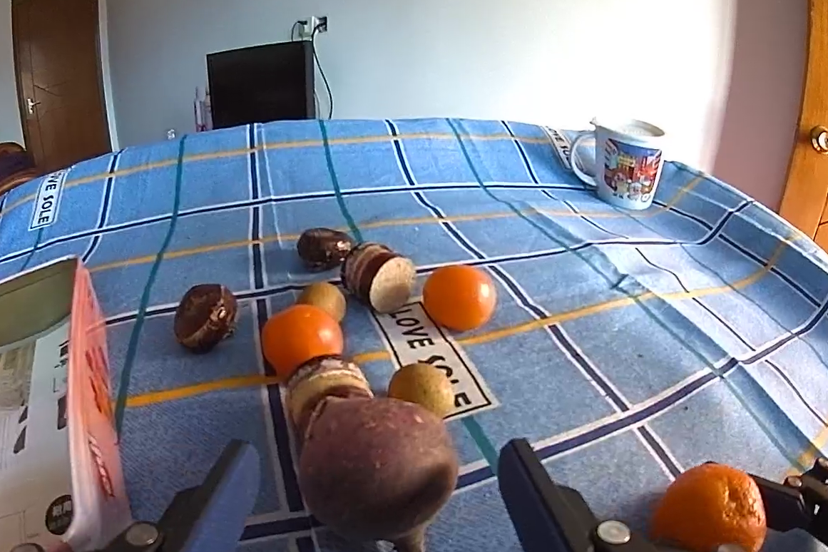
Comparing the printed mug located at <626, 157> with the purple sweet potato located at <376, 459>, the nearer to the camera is the purple sweet potato.
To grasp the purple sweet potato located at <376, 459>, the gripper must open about 43 mm.
